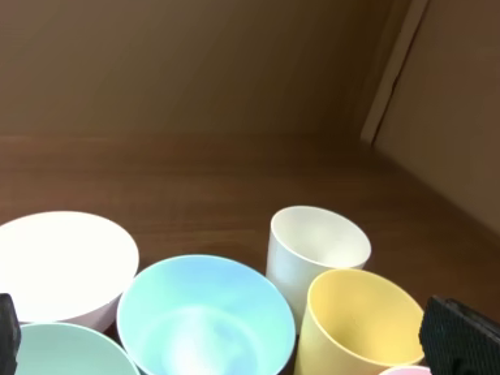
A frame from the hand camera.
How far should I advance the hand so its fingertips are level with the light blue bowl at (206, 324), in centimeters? 17.7 cm.
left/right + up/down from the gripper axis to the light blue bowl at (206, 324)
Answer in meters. Left 0.020 m, down 0.184 m.
